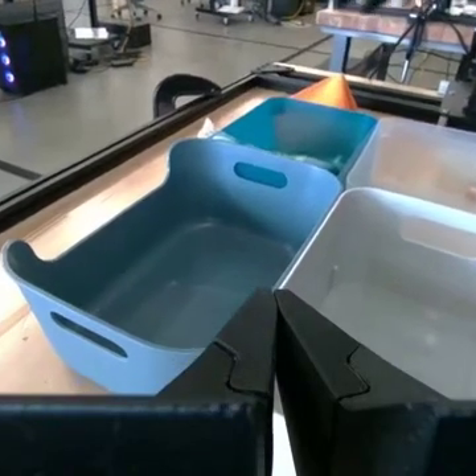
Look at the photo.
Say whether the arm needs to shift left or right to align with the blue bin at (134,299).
Left.
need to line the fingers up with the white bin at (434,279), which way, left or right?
Right.
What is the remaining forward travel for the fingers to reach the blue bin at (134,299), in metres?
Approx. 0.179 m.
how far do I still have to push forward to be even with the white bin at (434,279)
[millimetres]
Approx. 178 mm.
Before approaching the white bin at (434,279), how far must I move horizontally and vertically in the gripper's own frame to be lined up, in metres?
Right 0.130 m, down 0.073 m.
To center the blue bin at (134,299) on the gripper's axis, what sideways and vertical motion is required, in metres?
Left 0.084 m, down 0.089 m.
